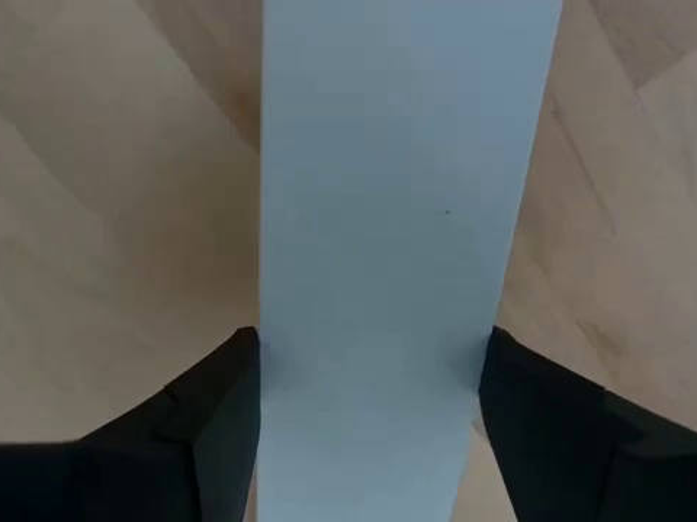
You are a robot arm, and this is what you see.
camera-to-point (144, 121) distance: 11.3 centimetres
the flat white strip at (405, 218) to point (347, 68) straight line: 2.8 centimetres
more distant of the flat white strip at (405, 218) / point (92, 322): Point (92, 322)
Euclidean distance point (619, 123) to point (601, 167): 1.1 centimetres
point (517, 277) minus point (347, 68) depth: 5.7 centimetres
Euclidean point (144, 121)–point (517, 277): 10.8 centimetres
